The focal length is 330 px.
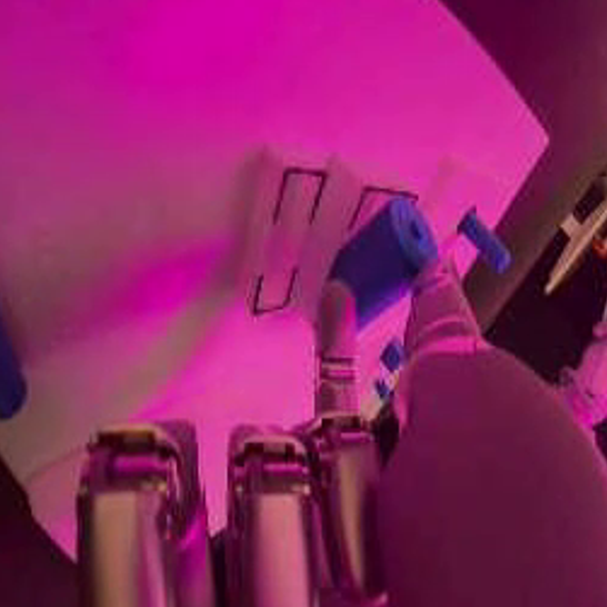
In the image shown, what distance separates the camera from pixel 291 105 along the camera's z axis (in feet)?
0.361

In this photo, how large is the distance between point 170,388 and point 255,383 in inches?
2.29

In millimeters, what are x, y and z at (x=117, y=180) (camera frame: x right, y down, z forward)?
(-55, -30, 90)

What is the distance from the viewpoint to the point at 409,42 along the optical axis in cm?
11.6

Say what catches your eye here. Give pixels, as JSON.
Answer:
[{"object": "blue cylinder", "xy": [385, 250]}]

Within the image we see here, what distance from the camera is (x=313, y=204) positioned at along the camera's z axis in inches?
4.90

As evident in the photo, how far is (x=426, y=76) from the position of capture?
0.131 meters

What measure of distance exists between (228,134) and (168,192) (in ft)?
0.077

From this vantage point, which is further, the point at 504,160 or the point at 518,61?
the point at 504,160

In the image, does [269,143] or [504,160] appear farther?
[504,160]

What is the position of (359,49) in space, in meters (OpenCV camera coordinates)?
(0.016, -0.075, 0.109)

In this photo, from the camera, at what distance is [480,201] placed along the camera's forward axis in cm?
23.6

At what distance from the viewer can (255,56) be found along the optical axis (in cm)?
9.3

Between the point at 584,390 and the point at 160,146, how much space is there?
17.18 inches

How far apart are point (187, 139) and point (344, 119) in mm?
60

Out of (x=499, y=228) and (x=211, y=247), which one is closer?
(x=211, y=247)

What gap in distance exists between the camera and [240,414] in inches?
8.19

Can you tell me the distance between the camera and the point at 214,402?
182 millimetres
